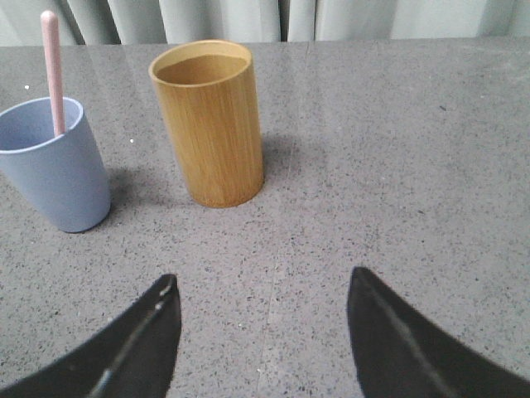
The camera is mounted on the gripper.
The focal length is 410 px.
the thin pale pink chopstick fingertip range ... 20.2 cm.
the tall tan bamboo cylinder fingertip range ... 22.1 cm.
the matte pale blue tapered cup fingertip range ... 26.2 cm.
